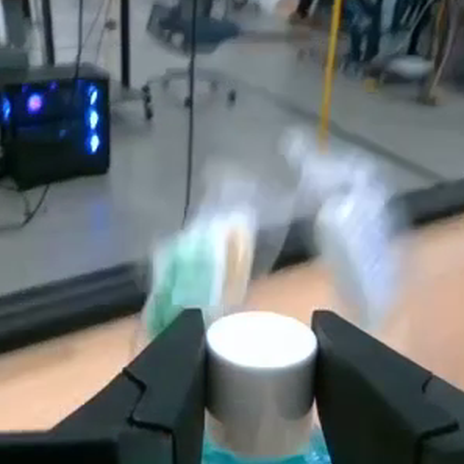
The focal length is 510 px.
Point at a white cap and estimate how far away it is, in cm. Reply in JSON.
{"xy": [263, 344], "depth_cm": 9.3}
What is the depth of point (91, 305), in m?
0.312
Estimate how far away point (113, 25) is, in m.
3.051
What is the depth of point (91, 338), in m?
0.308
